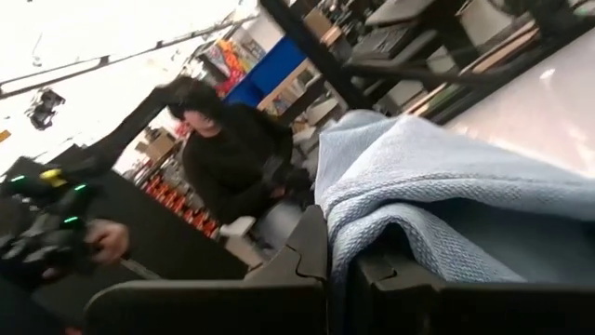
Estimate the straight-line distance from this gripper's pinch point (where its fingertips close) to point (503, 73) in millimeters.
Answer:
649

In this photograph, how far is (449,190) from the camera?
0.087 m

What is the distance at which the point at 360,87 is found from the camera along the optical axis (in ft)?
1.935

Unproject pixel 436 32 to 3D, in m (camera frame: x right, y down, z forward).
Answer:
(0.410, -0.415, 0.903)

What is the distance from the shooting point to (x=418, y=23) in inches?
35.52

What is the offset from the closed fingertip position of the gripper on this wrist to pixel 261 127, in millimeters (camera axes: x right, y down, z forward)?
(-194, -212, 1297)

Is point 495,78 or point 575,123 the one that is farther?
point 495,78

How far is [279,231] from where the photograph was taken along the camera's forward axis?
139.4cm

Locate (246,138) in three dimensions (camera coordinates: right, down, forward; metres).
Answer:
(-0.241, -0.139, 1.342)

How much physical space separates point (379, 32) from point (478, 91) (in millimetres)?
625

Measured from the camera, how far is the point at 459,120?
62.7 centimetres

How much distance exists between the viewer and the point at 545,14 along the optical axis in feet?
1.744

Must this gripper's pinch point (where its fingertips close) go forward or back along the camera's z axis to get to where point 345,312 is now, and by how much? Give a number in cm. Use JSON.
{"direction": "back", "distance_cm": 2.9}

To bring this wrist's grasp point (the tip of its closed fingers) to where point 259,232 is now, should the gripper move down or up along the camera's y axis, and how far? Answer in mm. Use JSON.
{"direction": "down", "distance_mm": 285}

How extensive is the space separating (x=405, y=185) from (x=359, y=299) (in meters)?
0.036

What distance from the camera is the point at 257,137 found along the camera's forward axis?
1.367m

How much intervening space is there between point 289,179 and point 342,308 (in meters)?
0.707

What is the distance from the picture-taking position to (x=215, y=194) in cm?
139.6

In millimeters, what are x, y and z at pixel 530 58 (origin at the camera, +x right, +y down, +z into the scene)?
(439, -213, 569)

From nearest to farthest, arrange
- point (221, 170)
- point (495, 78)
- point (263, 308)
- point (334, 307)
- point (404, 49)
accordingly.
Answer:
point (263, 308) < point (334, 307) < point (495, 78) < point (404, 49) < point (221, 170)

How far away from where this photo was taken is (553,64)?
1.762 feet

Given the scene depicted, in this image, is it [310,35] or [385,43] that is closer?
[310,35]

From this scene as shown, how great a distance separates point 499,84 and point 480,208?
63.1 cm

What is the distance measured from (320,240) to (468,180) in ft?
0.155

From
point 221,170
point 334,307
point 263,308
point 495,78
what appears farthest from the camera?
point 221,170

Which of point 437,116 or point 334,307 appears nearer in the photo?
point 334,307

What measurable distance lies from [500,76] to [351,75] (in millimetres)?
297
